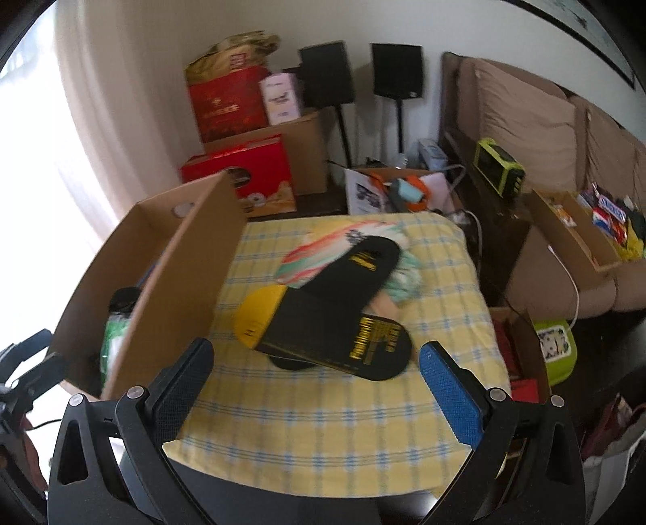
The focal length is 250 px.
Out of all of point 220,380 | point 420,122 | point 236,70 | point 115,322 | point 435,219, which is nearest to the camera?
point 220,380

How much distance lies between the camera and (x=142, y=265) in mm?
425

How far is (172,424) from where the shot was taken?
0.060m

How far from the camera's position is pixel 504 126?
0.553 metres

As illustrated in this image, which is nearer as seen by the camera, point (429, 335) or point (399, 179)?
point (429, 335)

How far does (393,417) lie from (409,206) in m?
0.612

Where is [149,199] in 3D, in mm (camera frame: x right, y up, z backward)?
(-338, 140, -409)

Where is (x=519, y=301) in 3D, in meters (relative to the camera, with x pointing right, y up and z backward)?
(0.496, -0.081, -0.455)

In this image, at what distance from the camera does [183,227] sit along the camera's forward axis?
0.274 meters

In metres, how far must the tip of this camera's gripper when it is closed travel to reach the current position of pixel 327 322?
0.147

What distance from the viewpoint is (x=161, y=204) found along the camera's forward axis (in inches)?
16.56

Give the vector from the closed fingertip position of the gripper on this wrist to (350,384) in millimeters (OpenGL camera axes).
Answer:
(33, -83, -105)

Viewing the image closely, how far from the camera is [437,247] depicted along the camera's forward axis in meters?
0.340

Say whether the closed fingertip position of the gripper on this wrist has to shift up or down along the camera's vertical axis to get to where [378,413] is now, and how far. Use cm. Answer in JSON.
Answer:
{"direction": "down", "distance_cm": 10.5}

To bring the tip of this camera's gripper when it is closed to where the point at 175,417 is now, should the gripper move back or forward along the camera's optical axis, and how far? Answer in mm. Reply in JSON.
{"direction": "back", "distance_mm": 66}

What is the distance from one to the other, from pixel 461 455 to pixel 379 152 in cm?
114.6

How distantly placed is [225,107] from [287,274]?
23.80 inches

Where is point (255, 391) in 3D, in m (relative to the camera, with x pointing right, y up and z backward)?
(-0.066, -0.134, -0.242)

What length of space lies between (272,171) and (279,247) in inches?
14.70

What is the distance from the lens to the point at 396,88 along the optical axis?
2.211 ft

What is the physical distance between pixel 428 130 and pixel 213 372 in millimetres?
1194

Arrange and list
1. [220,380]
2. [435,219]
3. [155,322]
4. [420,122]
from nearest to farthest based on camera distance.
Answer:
1. [155,322]
2. [220,380]
3. [435,219]
4. [420,122]

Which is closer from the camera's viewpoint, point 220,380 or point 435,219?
point 220,380

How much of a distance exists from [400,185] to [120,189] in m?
0.749

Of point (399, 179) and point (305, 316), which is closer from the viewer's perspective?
point (305, 316)

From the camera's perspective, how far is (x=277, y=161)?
645mm

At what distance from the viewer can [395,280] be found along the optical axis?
0.986ft
